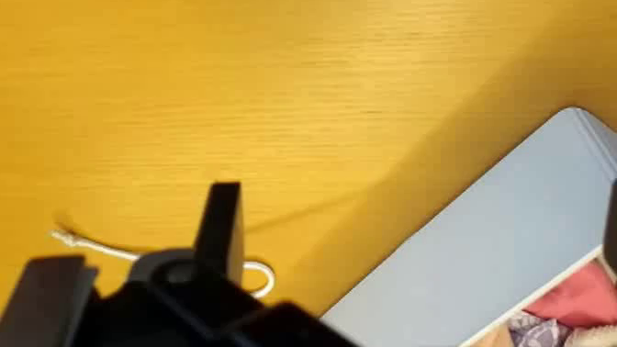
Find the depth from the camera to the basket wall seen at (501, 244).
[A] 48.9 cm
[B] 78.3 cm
[A] 48.9 cm
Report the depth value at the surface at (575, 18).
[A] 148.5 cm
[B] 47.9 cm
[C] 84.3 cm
[B] 47.9 cm
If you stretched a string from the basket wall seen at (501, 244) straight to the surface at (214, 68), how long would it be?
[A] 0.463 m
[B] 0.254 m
[B] 0.254 m
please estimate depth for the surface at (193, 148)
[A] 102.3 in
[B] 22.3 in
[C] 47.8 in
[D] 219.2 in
[B] 22.3 in
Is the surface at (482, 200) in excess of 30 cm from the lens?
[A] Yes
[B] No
[A] Yes
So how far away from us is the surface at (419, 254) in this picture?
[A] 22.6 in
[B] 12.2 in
[A] 22.6 in
